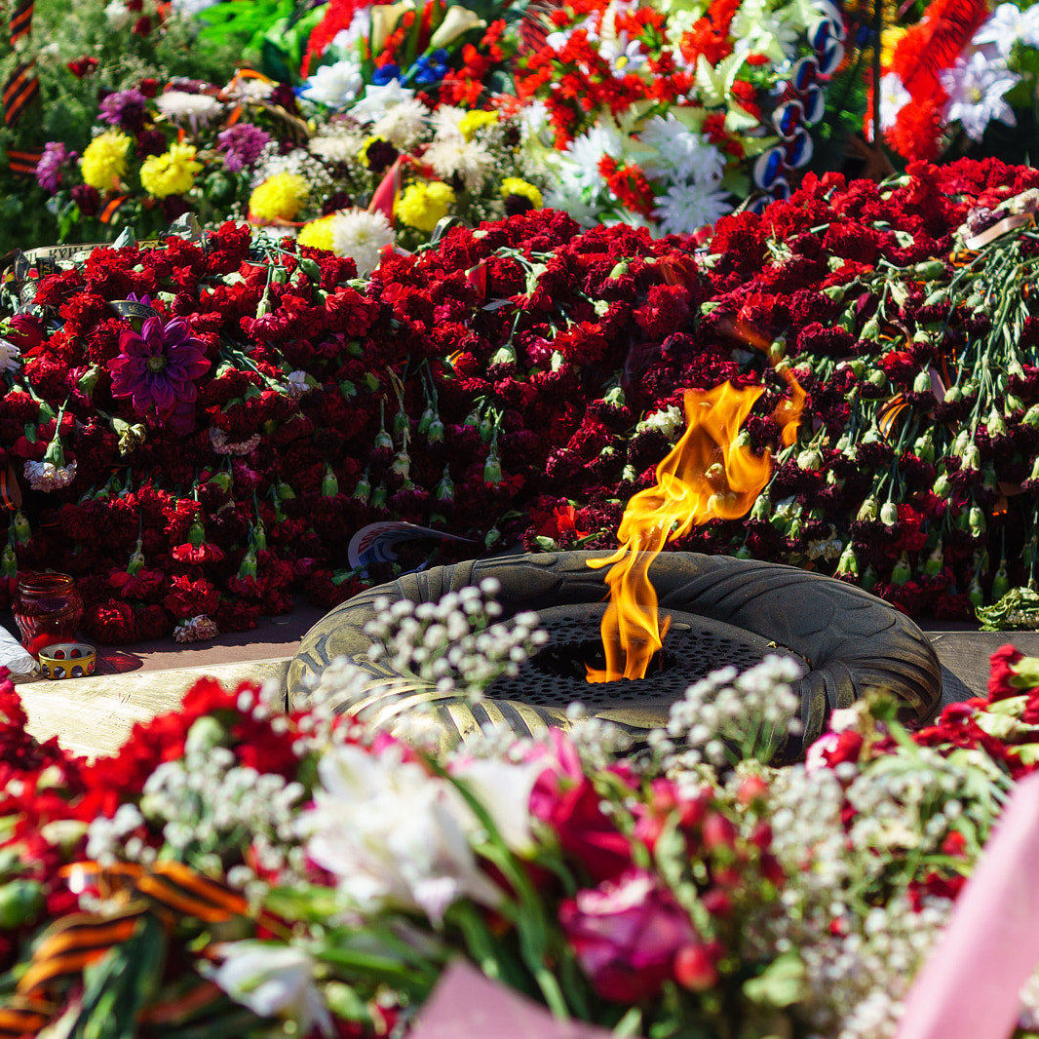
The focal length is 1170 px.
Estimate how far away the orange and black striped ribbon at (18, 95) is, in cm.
505.5
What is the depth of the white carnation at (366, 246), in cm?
383.2
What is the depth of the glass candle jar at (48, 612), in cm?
278.3
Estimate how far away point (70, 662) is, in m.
2.740
